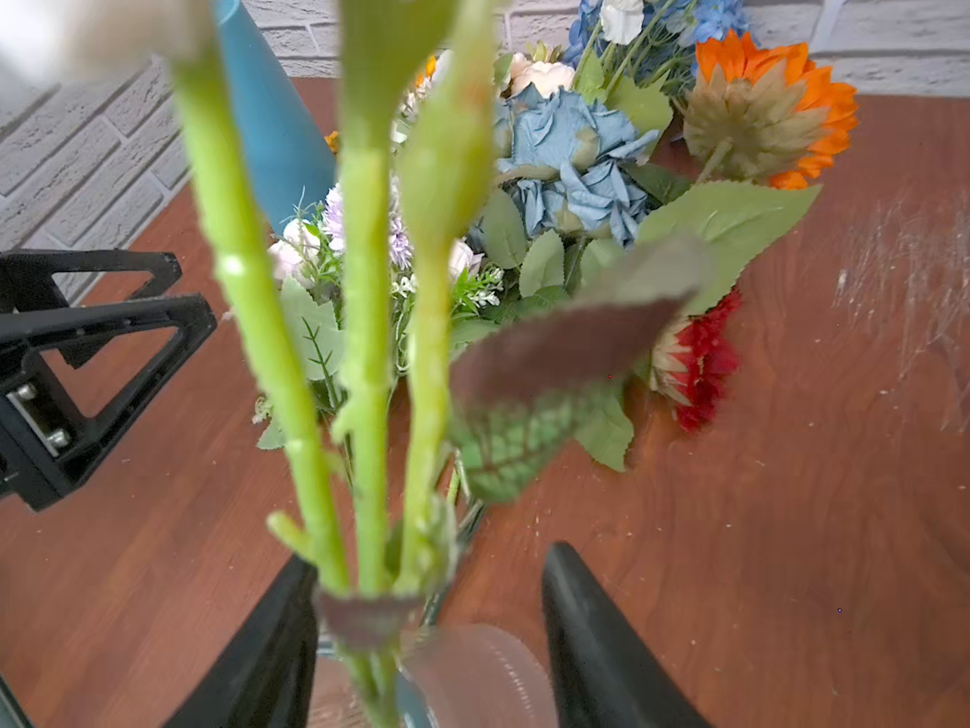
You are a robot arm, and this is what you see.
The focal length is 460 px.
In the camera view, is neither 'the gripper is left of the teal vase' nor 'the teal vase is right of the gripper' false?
no
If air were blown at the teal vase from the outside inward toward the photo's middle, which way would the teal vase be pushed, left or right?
right
